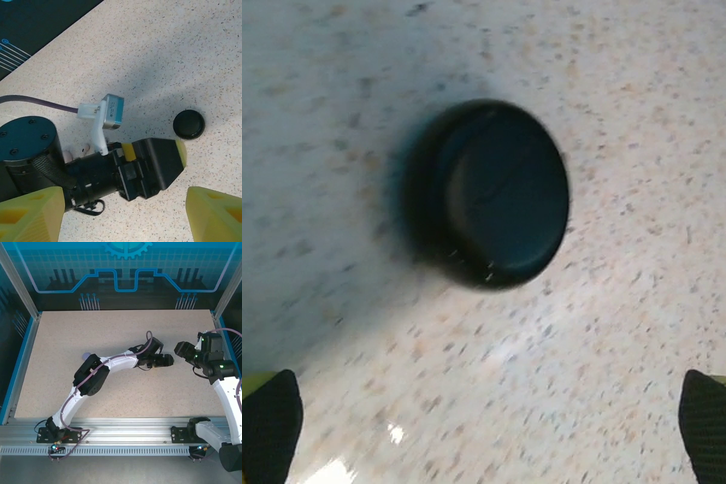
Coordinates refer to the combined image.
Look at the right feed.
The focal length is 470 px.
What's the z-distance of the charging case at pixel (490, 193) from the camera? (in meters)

Approx. 0.112m

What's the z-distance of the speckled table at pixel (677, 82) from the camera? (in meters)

Approx. 0.198m

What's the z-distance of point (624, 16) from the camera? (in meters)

Approx. 0.173m

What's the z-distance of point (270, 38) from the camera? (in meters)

Approx. 0.096m

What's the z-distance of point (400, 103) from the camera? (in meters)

Approx. 0.116m

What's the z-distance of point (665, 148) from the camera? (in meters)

Approx. 0.193m

